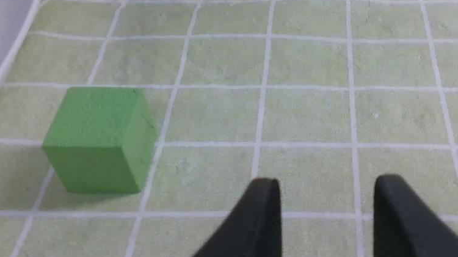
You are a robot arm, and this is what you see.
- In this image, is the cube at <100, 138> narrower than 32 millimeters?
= No
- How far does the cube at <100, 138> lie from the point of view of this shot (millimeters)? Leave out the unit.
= 233
